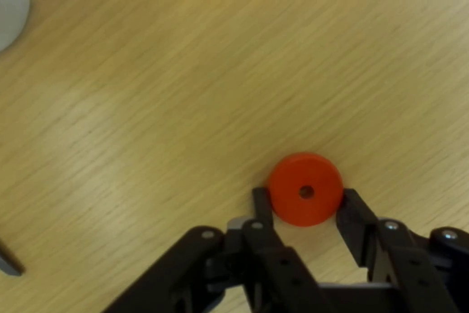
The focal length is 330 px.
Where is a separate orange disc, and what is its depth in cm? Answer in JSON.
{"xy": [304, 182], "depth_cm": 16.0}
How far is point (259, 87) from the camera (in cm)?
15.6
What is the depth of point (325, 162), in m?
0.158
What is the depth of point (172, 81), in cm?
15.5
